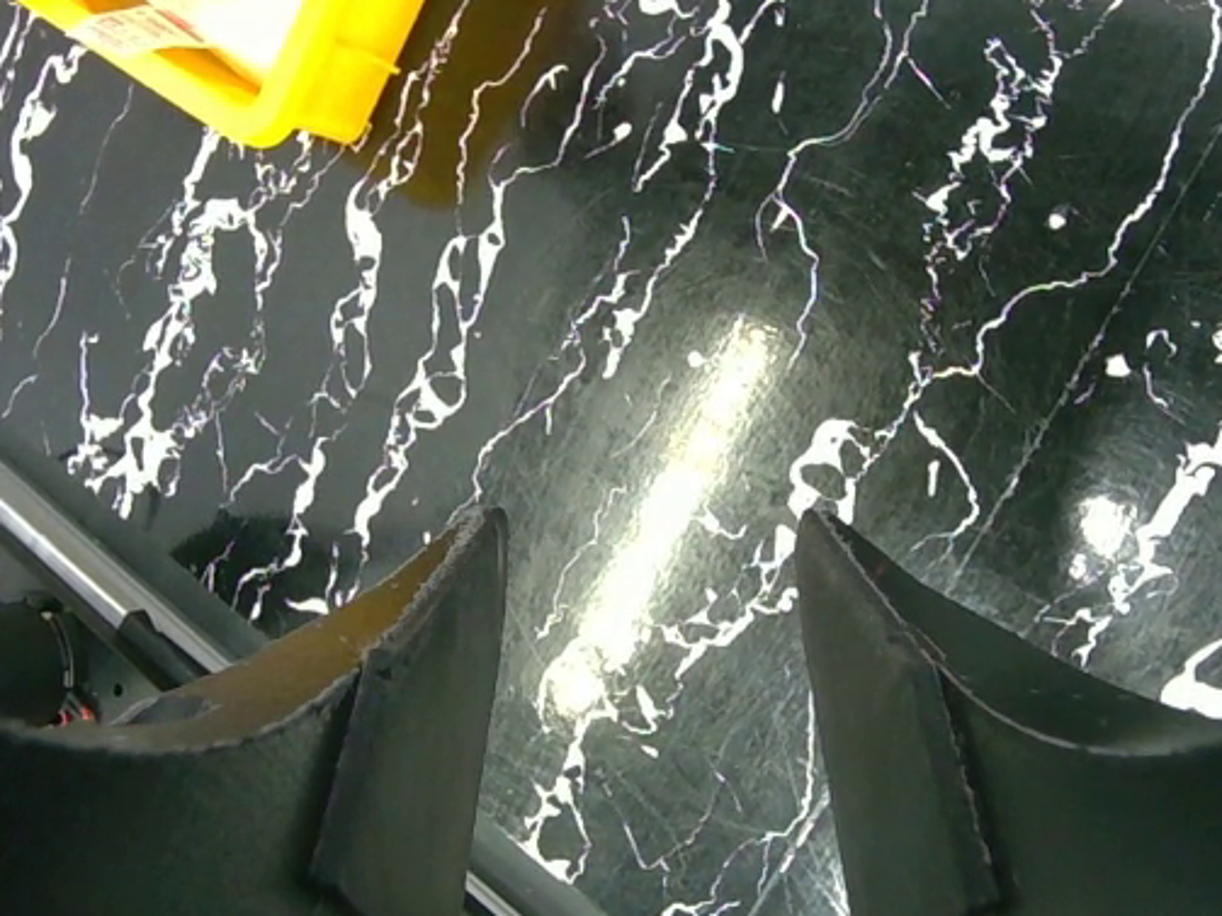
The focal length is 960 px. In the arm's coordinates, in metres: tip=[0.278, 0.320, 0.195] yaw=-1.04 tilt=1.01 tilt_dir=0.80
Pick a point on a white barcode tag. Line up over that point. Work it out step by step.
White barcode tag: at (125, 32)
Where the gripper would land: (868, 506)
Gap right in the image ≈ -0.268 m
Gap up in the image ≈ 0.185 m
Image right, in the arm's axes = (cos(yaw), sin(yaw)) = (cos(-1.04), sin(-1.04)) = (0.506, -0.862)
Image up, in the arm's axes = (-sin(yaw), cos(yaw)) = (0.862, 0.506)
Move = gap right × image right + gap up × image up = -0.268 × (0.506, -0.862) + 0.185 × (0.862, 0.506) = (0.024, 0.325) m
Target = tip + move = (0.278, 0.320) + (0.024, 0.325) = (0.302, 0.645) m
Distance to move = √(0.024² + 0.325²) = 0.326 m
Lined up before the move (within 0.02 m)? 0.326 ≥ 0.02, so no
